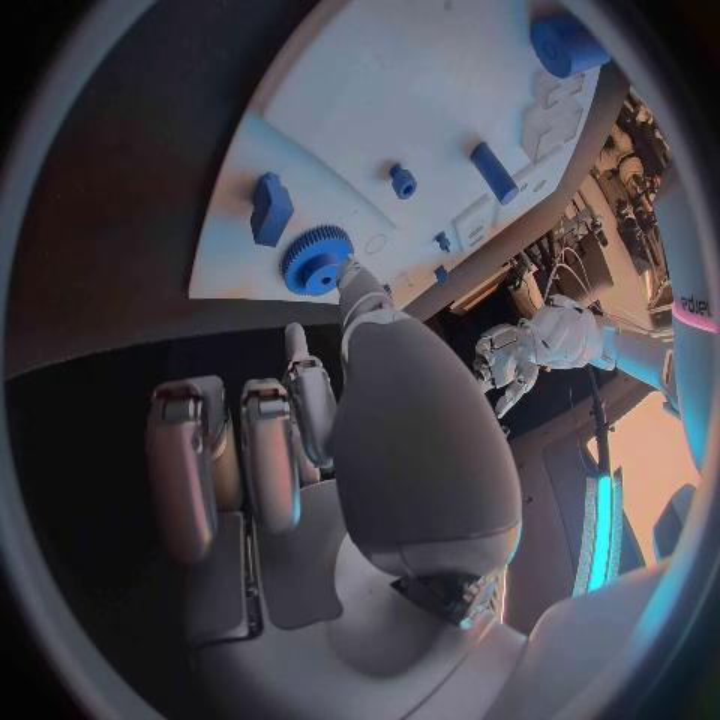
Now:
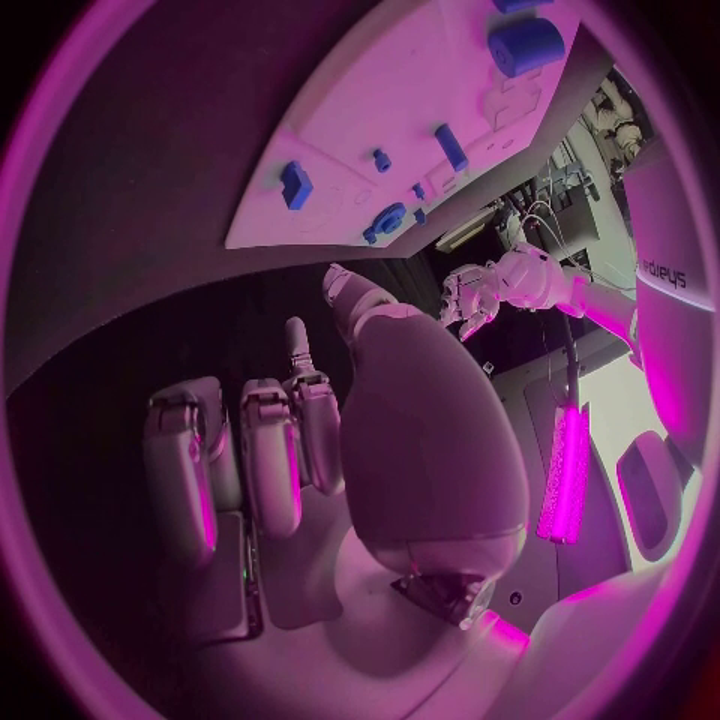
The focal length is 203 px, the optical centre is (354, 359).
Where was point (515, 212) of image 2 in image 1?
[530, 268]
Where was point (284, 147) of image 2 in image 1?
[254, 148]
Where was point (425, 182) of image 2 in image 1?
[451, 230]
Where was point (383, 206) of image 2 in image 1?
[400, 259]
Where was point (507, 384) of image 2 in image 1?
[524, 449]
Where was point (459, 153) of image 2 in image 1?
[507, 180]
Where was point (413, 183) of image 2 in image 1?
[437, 232]
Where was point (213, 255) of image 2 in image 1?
[181, 303]
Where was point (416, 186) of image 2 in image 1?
[440, 236]
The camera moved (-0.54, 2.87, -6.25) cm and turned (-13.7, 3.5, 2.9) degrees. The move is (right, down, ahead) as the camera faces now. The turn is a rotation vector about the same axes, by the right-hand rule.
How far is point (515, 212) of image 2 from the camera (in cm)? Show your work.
In image 1: (530, 268)
Lens distortion: too large to triangulate
Estimated depth ~ 95.7 cm
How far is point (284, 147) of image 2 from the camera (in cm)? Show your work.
In image 1: (254, 148)
Lens distortion: too large to triangulate
Estimated depth ~ 10.7 cm
